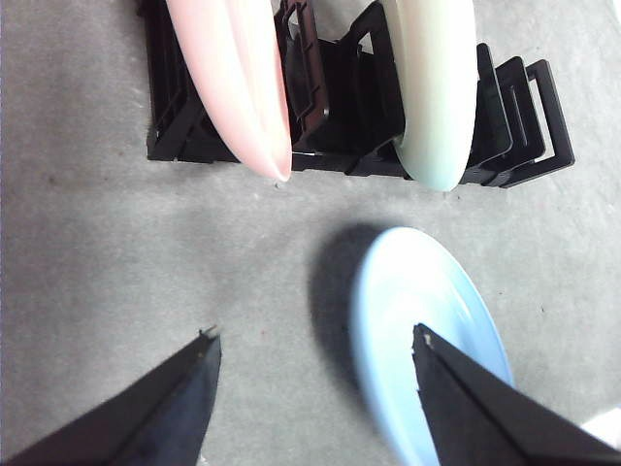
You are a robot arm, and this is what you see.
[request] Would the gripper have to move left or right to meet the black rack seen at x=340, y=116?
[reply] Right.
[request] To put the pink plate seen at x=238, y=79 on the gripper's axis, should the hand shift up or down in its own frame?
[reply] Up.
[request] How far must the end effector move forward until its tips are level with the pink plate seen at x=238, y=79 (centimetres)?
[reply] 8.2 centimetres.
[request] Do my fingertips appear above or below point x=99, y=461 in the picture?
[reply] Above.
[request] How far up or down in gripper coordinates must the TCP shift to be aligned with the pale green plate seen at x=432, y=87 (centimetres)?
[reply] Up 6.1 centimetres.
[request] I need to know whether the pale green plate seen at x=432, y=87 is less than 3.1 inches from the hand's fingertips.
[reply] Nope.
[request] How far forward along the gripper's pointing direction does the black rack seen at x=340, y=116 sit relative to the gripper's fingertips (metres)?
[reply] 0.267 metres.
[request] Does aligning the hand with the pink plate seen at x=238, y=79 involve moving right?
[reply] Nope.
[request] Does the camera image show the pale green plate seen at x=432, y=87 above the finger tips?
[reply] Yep.
